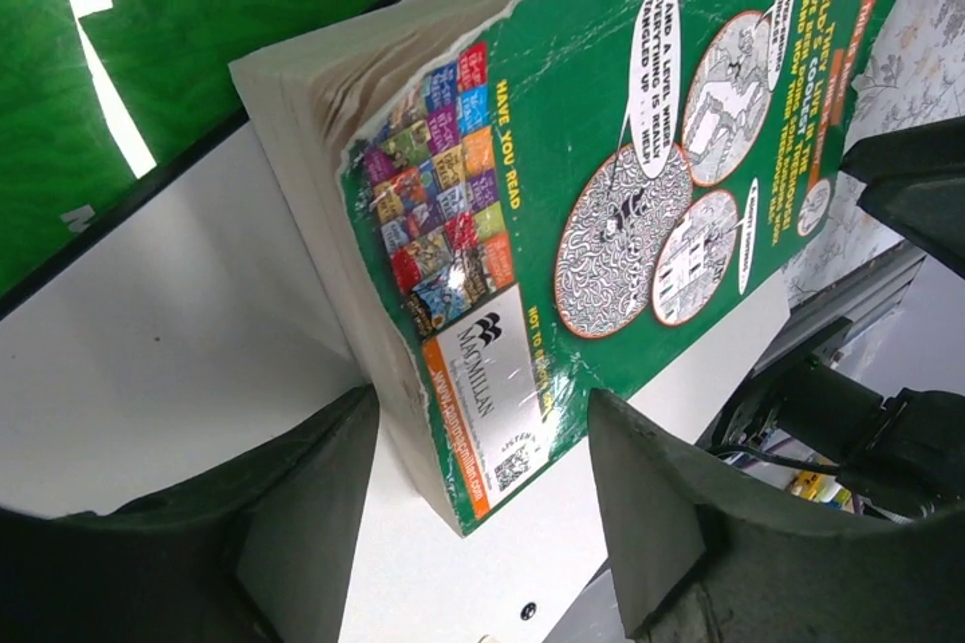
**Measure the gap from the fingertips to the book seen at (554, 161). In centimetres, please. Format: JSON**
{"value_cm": 6.2}

